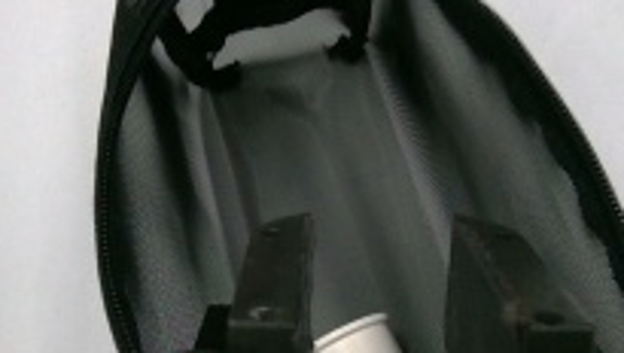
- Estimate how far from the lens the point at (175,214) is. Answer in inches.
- approximately 7.2 in
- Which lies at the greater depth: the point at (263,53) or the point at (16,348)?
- the point at (263,53)
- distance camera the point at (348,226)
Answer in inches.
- approximately 7.7 in
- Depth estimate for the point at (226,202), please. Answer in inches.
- approximately 7.9 in
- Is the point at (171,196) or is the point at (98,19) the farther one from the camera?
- the point at (98,19)
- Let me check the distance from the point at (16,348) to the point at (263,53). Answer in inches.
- approximately 4.7 in
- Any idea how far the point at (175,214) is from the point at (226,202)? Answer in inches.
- approximately 0.8 in
